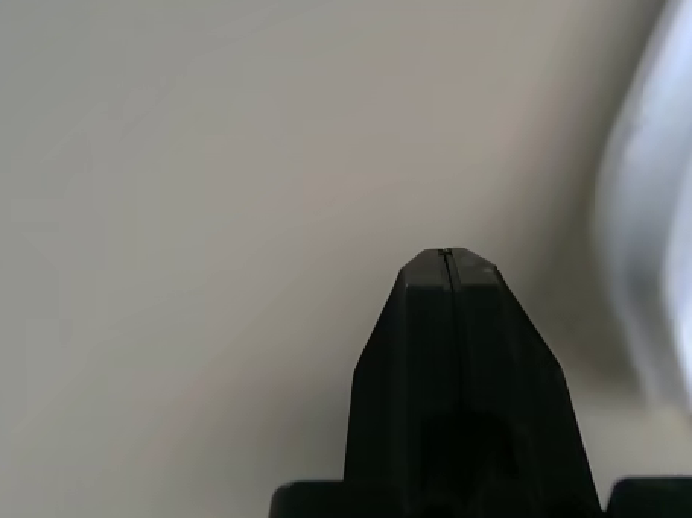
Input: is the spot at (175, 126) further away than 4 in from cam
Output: Yes.
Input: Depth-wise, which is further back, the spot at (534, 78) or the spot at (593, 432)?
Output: The spot at (534, 78).
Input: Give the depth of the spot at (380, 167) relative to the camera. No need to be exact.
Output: 7 in.
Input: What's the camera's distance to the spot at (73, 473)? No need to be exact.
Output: 7 in.
